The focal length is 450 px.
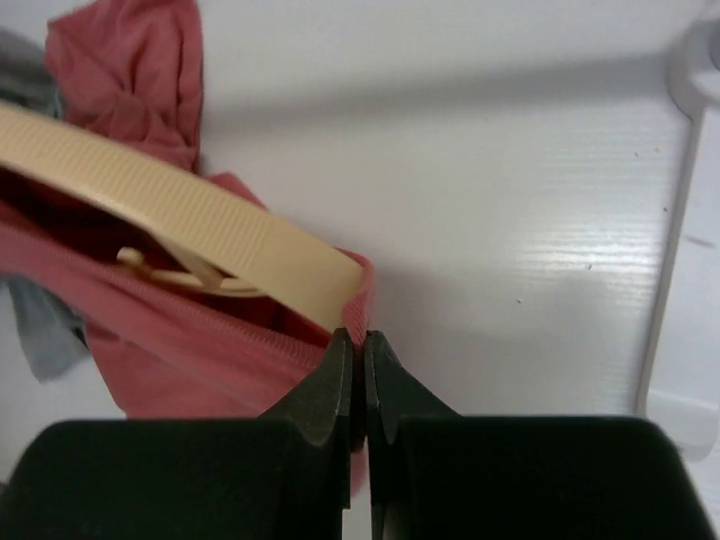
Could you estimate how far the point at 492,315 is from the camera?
0.257 metres

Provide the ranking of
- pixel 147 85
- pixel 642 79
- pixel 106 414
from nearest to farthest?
1. pixel 642 79
2. pixel 147 85
3. pixel 106 414

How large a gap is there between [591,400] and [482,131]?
0.164m

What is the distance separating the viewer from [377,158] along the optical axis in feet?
0.959

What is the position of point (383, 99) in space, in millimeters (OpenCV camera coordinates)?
(15, -112, 292)

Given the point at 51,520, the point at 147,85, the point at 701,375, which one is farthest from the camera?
the point at 147,85

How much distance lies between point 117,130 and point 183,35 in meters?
0.105

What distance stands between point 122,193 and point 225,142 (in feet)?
0.717

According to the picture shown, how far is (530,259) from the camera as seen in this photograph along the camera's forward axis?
0.818ft

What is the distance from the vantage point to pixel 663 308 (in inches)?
8.25

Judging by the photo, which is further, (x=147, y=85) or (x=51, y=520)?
(x=147, y=85)

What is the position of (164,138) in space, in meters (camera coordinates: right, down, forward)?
(-0.143, -0.097, 0.327)

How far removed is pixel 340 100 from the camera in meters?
0.306

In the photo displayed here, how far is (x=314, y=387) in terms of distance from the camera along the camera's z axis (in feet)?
0.309

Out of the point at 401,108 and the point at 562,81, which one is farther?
the point at 401,108

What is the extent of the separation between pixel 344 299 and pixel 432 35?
208mm

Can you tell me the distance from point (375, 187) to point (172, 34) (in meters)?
0.220

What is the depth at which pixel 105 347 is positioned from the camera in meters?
0.339

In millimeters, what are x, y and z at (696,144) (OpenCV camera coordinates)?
(159, -59, 205)

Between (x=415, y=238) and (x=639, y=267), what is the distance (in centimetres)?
12.4

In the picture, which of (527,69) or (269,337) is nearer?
(269,337)

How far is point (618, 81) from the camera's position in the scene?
233mm

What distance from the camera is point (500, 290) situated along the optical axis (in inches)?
10.08
